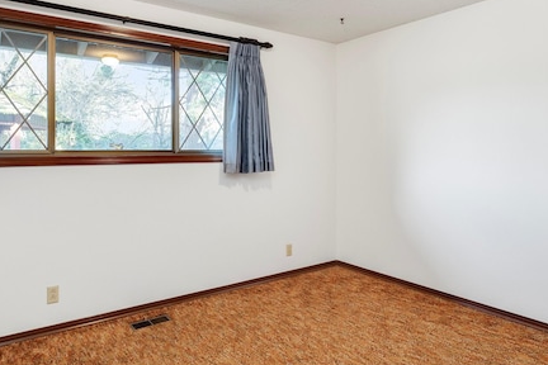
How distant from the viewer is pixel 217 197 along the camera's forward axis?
11.3 feet

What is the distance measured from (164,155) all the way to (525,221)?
9.04 ft

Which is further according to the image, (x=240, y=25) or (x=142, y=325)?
(x=240, y=25)

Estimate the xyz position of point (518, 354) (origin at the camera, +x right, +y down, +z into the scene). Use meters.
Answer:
(1.48, 1.04, 2.52)

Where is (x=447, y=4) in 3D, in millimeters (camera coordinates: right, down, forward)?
(1367, -1416, 3091)

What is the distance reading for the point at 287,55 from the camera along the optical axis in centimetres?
386

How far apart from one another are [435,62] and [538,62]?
79 centimetres

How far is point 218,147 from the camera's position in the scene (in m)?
3.52

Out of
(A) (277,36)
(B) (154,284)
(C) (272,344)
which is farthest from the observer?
(A) (277,36)

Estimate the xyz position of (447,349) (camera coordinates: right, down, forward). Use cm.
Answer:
(108, 104, 258)

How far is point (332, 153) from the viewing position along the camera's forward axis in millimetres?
4346

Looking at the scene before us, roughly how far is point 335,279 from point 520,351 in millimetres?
1643

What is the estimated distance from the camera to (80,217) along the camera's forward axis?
275cm

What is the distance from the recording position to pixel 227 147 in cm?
335

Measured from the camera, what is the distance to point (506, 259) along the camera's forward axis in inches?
120

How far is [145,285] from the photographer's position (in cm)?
309

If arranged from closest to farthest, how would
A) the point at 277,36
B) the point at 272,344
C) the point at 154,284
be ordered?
the point at 272,344, the point at 154,284, the point at 277,36

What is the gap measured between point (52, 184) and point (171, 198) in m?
0.89

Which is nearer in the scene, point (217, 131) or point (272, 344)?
point (272, 344)

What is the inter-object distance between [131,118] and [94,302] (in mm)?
1392

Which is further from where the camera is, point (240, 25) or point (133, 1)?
point (240, 25)

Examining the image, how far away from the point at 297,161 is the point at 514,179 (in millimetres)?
1869

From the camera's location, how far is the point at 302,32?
3809 mm
